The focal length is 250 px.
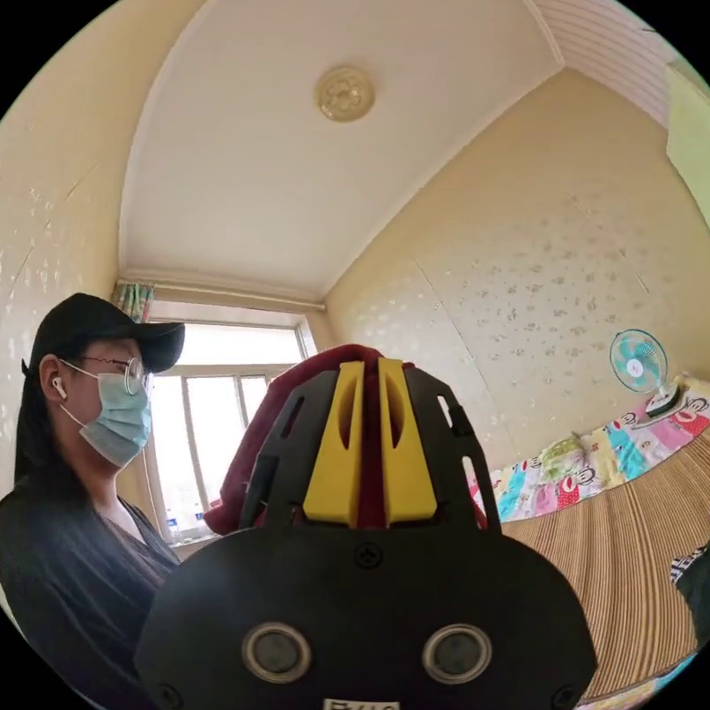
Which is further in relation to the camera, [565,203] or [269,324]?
[269,324]

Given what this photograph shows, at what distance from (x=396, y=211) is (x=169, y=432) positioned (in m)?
3.109

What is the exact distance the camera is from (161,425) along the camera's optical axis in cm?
180.9

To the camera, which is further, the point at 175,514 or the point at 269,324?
the point at 269,324

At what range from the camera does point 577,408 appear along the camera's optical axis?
132.1 centimetres

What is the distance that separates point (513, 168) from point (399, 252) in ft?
4.498

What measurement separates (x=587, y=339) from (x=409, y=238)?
1835mm

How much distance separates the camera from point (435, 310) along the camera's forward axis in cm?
215.3

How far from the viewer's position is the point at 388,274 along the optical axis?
2.508 meters

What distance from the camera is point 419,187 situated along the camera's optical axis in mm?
2194

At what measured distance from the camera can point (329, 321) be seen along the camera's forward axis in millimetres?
3163

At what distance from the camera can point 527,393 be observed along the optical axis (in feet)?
5.281

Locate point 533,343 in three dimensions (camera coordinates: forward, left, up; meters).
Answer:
(1.579, -1.332, 0.103)

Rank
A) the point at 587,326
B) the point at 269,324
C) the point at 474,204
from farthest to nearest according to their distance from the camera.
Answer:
the point at 269,324 > the point at 474,204 > the point at 587,326

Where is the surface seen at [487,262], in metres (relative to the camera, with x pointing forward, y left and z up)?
(1.800, -1.079, 0.776)

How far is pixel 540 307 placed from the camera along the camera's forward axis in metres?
1.531

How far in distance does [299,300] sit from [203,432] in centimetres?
187.0

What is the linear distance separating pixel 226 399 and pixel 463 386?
2.247m

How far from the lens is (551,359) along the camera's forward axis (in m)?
1.478

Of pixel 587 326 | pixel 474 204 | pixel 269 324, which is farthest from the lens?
pixel 269 324

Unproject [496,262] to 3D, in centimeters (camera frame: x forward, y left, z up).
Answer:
(174.9, -113.3, 75.7)

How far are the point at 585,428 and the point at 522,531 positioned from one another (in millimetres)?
1030
